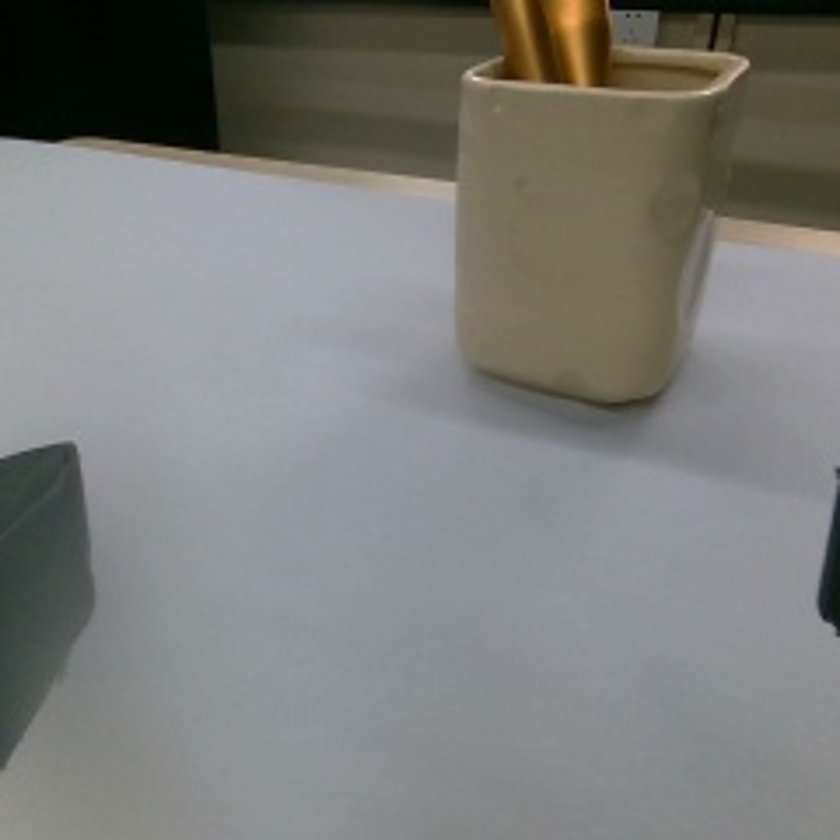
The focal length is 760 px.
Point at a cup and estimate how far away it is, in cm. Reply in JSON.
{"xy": [593, 166], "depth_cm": 22.9}
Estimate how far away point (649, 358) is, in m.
0.260
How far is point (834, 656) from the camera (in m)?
0.183
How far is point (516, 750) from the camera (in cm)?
16.6
